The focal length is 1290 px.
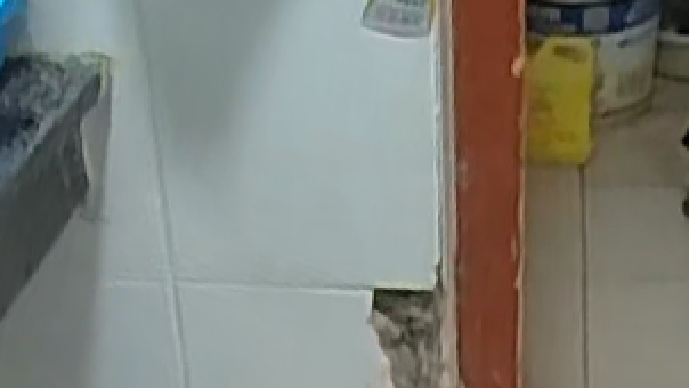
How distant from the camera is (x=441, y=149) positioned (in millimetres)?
920

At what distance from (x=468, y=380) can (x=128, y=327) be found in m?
0.275

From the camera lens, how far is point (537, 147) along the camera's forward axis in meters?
2.301

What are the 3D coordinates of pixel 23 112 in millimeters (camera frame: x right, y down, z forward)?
(-206, -52, 817)

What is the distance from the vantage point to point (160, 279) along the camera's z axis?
0.965m

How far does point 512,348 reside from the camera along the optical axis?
1045 millimetres

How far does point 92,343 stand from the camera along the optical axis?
101.9 centimetres

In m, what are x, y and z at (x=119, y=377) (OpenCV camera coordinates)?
(-0.180, 0.148, 1.028)

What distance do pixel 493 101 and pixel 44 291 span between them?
0.377 metres

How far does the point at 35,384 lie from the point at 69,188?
206 mm

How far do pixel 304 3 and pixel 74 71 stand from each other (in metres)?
0.163

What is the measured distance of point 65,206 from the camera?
95.2 centimetres

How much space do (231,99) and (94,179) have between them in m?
0.117

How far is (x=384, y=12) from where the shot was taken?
2.785 ft

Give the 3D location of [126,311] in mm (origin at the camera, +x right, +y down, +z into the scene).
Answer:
(-169, 91, 992)

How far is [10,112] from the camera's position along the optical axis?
81.7cm

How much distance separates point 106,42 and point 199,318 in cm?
22.0

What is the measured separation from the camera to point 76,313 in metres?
1.009
